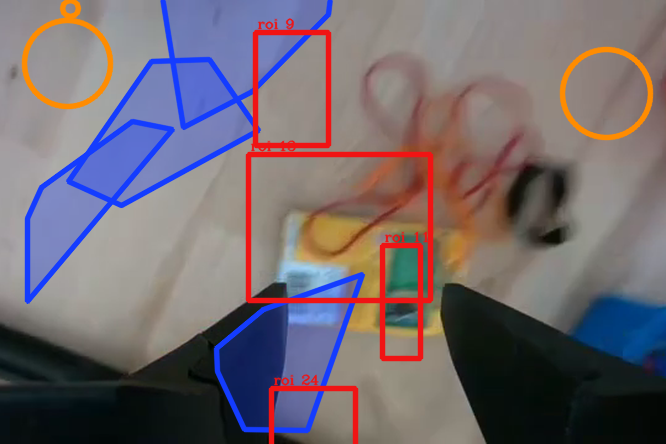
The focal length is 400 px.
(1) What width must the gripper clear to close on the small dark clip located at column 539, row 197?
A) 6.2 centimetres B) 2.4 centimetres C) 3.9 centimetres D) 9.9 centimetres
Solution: C)
